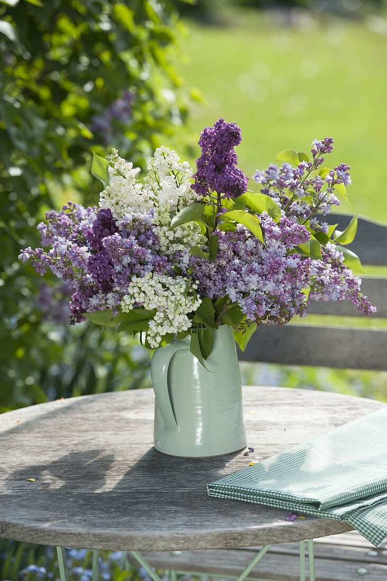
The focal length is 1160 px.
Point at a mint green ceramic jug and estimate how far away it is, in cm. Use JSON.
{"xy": [198, 399], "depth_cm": 186.1}
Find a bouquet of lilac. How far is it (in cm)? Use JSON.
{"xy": [203, 244], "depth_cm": 179.1}
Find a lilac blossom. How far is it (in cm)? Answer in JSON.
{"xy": [219, 161], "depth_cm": 173.2}
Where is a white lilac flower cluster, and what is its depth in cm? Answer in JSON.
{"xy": [154, 197], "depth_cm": 179.5}
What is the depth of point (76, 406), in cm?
222.3
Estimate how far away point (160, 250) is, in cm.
178.2
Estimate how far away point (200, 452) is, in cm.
188.0
